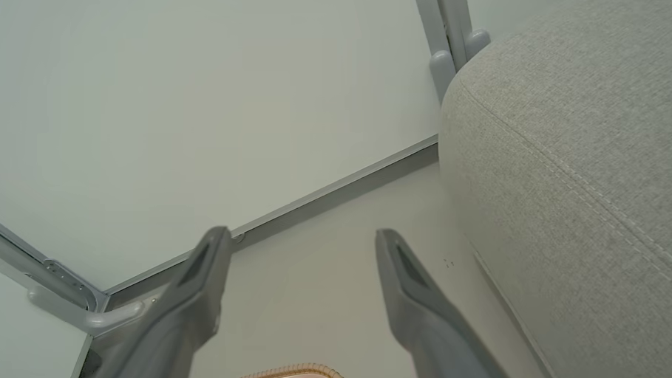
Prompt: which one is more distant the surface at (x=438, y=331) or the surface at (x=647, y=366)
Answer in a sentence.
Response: From the camera's viewpoint, the farther of the surface at (x=438, y=331) and the surface at (x=647, y=366) is the surface at (x=647, y=366).

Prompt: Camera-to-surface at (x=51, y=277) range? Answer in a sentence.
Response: By my estimate, the surface at (x=51, y=277) is 77.1 cm from the camera.

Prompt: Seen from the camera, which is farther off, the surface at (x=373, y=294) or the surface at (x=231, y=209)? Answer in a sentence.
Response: Seen from the camera, of the surface at (x=373, y=294) and the surface at (x=231, y=209) the further one is the surface at (x=231, y=209).

